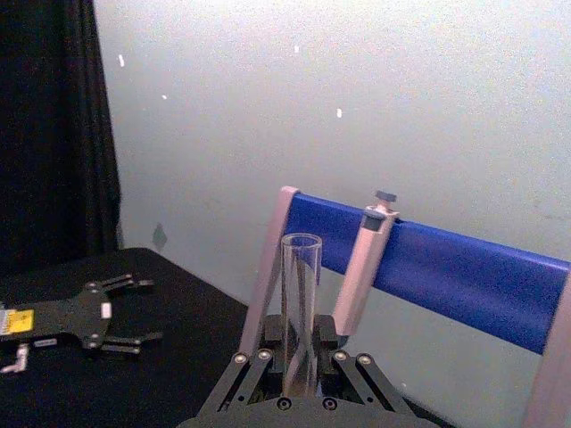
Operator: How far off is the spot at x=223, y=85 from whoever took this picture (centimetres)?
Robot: 60.8 cm
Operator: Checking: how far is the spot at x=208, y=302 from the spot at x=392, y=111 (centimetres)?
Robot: 47.4 cm
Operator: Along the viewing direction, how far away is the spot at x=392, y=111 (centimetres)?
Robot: 41.9 cm
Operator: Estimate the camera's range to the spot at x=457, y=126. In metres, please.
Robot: 0.374 m
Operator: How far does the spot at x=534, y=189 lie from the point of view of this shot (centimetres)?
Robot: 33.9 cm
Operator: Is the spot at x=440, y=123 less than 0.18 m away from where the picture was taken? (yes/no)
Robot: No
